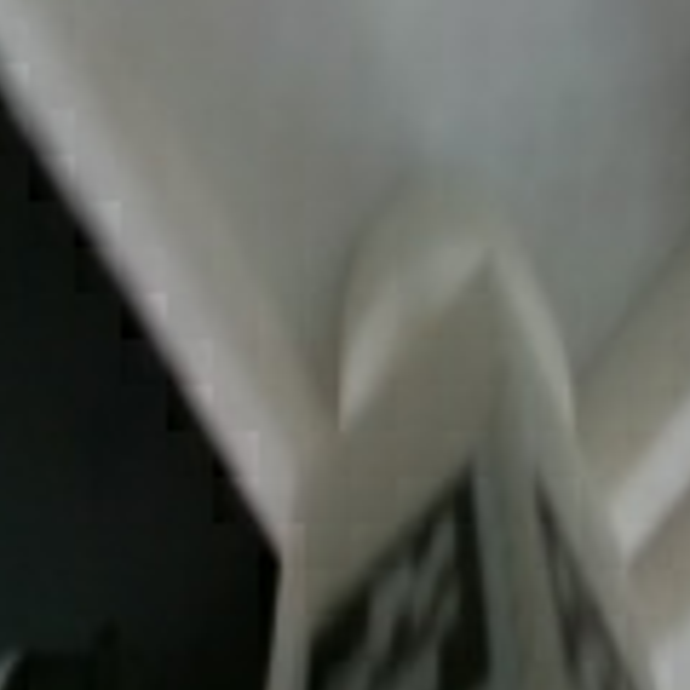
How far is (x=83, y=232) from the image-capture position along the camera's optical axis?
14.9 centimetres

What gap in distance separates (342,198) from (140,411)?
3.8cm

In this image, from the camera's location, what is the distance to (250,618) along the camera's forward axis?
0.160m

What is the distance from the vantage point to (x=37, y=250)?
150 mm

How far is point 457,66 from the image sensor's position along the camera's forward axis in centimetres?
14.4

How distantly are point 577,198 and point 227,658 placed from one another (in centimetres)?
7.4

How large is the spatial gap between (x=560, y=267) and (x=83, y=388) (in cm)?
7.9

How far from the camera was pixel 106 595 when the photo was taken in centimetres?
15.9

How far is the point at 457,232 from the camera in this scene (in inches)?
5.54

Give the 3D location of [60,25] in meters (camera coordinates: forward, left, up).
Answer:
(0.140, 0.042, 0.027)

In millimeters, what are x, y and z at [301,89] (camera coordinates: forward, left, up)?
(144, 7, 23)

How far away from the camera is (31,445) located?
155mm

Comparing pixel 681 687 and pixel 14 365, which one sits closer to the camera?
pixel 681 687

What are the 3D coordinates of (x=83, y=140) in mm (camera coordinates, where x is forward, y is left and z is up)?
(139, 38, 17)

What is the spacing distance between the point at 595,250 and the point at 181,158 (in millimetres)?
68

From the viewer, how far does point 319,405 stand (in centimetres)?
15.0

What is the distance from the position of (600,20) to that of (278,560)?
0.074 meters

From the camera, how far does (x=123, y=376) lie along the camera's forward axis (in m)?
0.153

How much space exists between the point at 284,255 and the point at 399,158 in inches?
0.81

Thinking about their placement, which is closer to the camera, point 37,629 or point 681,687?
point 681,687
